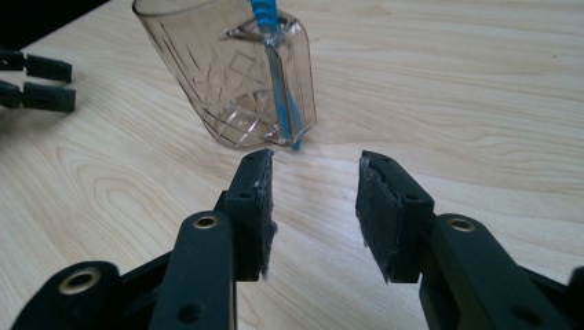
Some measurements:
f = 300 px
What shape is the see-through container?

It is a cup that is wider at the rim and narrows towards its base, with a handle on the side.

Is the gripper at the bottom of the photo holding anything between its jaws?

No, it's empty.

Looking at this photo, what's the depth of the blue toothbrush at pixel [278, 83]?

Approximately 153 millimeters.

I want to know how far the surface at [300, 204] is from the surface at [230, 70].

The distance is about 84 millimeters.

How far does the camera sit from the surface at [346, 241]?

I'd estimate 155 millimeters.

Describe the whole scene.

A see-through brownish cup with a handle is on a pale wood-grain table, and a thin blue object is beside or inside it. Two black gripper jaws reach in from the bottom of the photo. Part of another dark gripper shows at the left edge.

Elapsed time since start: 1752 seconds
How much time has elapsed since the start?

1752 seconds

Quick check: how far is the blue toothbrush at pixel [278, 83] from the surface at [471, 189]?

It comes to 117 millimeters.

